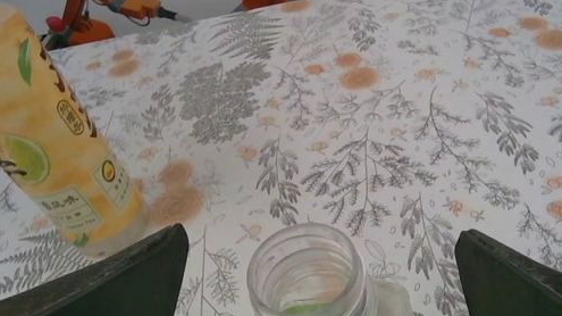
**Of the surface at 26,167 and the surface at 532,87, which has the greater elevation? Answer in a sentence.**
The surface at 26,167 is higher.

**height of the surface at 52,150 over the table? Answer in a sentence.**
Its height is 4.0 inches.

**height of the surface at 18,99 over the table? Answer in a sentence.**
It's 5.4 inches up.

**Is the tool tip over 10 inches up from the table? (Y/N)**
N

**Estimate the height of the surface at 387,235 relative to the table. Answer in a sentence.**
Its height is 0.0 inches.

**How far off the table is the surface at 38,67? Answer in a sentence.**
Its height is 5.7 inches.

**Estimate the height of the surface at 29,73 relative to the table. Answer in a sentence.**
Its height is 5.7 inches.

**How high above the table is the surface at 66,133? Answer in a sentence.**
Its height is 4.1 inches.

